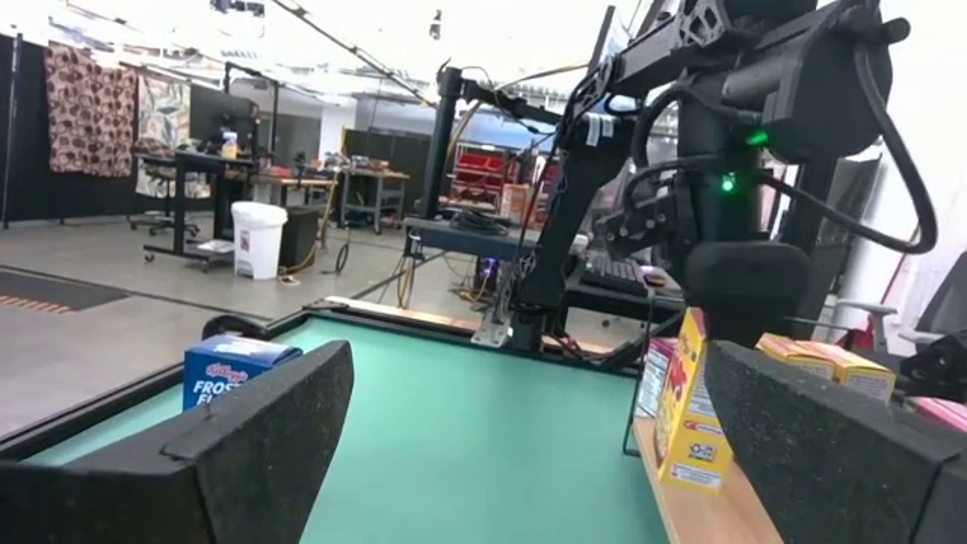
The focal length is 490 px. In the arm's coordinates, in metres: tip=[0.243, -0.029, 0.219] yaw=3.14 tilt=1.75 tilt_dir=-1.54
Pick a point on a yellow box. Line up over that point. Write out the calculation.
Yellow box: pixel (692, 451)
Spot straight below the gripper: below the picture
Offset right in the picture ≈ 0.178 m
Offset up in the picture ≈ 0.253 m
Picture right, in the arm's axes = (cos(yaw), sin(yaw)) = (cos(3.14), sin(3.14)) = (-1.000, 0.002)
Picture up, in the arm's axes = (-sin(yaw), cos(yaw)) = (-0.002, -1.000)
Move = offset right × picture right + offset up × picture up = 0.178 × (-1.000, 0.002) + 0.253 × (-0.002, -1.000) = (-0.179, -0.253) m
New position = tip + move = (0.243, -0.029) + (-0.179, -0.253) = (0.064, -0.282) m
Distance to move = √((-0.179)² + (-0.253)²) = 0.310 m
Already lined up (within 0.02 m)? 0.310 ≥ 0.02, so no
